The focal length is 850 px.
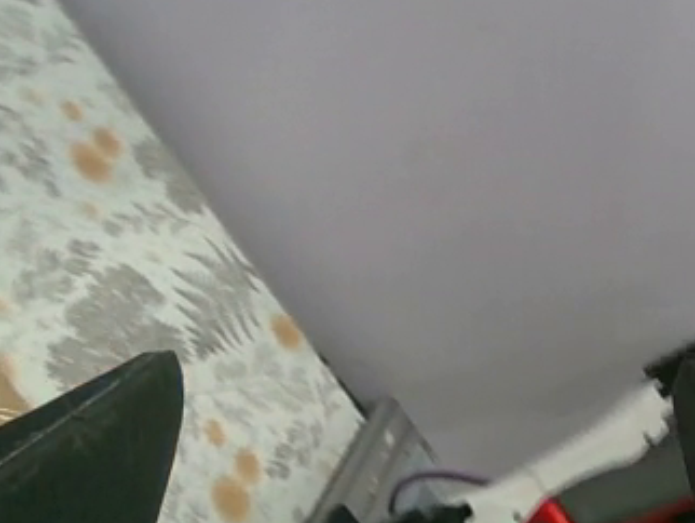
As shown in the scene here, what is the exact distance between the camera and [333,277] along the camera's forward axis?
0.881 metres

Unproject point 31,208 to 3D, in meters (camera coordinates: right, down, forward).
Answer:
(-0.232, -0.039, 0.653)

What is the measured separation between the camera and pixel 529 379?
0.856 meters

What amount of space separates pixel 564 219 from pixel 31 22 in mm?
513

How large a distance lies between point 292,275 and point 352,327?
0.083m

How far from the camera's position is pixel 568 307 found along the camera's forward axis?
81.9 centimetres

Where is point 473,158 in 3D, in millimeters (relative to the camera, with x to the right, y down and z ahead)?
(121, -97, 798)

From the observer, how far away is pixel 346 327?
896 mm

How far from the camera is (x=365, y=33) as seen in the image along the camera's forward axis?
79.2 centimetres

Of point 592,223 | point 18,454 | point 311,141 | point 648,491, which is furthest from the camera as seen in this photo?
point 311,141

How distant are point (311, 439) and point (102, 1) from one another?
0.474 meters

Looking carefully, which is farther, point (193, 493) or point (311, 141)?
point (311, 141)

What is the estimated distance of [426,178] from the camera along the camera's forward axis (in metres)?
0.818

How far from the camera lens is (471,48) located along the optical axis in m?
0.766

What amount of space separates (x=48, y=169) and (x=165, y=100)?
206 millimetres

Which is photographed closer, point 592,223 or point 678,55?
point 678,55

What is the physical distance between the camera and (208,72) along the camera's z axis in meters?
0.850

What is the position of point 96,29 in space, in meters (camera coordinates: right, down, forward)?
(-0.247, -0.230, 0.868)

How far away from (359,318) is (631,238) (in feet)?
0.949

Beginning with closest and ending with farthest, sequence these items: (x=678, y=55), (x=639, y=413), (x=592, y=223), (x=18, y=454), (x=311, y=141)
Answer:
1. (x=18, y=454)
2. (x=639, y=413)
3. (x=678, y=55)
4. (x=592, y=223)
5. (x=311, y=141)

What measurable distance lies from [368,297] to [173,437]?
0.727m

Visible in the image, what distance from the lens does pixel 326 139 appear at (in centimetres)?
83.6

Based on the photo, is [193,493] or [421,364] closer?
[193,493]
